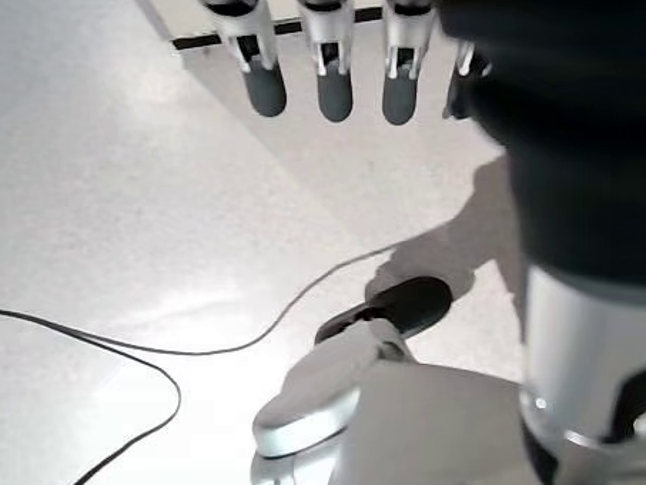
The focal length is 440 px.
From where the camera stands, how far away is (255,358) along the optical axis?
1.849 ft

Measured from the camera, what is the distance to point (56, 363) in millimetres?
571

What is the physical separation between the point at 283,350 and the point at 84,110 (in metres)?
0.425

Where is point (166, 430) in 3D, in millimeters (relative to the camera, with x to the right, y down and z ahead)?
(-187, 228, 547)

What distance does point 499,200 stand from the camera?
607 mm

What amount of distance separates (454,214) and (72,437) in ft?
1.822

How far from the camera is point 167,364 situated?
1.854 feet

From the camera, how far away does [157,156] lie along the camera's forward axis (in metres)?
0.635

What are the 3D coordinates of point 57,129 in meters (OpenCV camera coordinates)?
(-0.352, -0.150, 0.647)

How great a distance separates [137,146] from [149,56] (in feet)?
0.448

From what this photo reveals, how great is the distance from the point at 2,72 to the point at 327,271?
52.3 cm

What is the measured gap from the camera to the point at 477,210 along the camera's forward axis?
1.984 ft

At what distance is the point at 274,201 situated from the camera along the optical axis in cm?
61.6

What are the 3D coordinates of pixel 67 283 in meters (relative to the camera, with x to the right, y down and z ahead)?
(-0.318, 0.053, 0.594)

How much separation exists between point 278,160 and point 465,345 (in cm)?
36.1

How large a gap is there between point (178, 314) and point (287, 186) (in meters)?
0.220

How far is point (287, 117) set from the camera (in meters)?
0.647

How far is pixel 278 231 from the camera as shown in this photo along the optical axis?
605 mm
